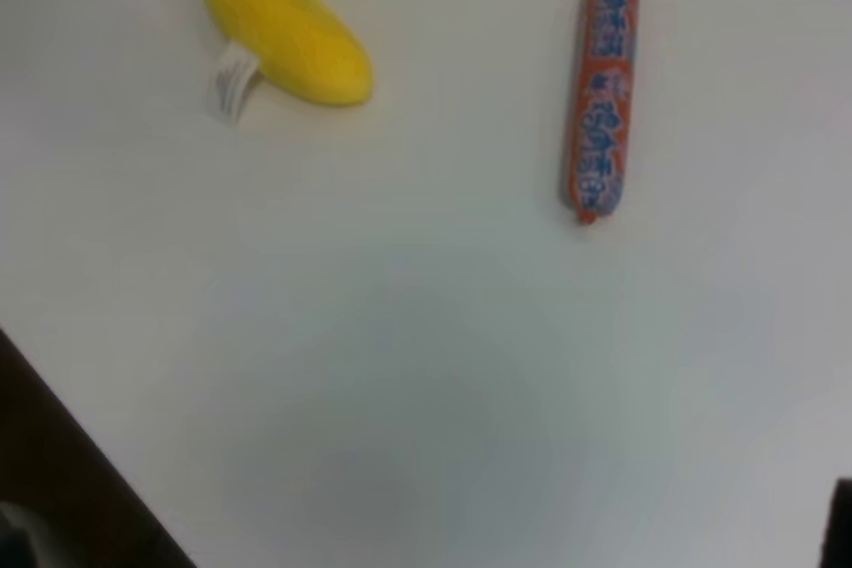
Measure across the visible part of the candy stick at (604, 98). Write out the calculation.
Real span ≈ 2.6 cm
Endpoints: (575, 96), (630, 101)
Apparent span = √((630 - 575)² + (101 - 96)²) = 55 px
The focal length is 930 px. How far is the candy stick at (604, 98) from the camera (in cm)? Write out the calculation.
Distance from the camera = focal length · real span / apparent span = 930 · 2.6 / 55 = 44.0 cm
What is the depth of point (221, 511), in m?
0.372
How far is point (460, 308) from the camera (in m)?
0.412
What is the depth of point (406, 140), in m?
0.453
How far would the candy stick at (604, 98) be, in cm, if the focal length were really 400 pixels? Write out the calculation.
Distance from the camera = focal length · real span / apparent span = 400 · 2.6 / 55 = 18.9 cm
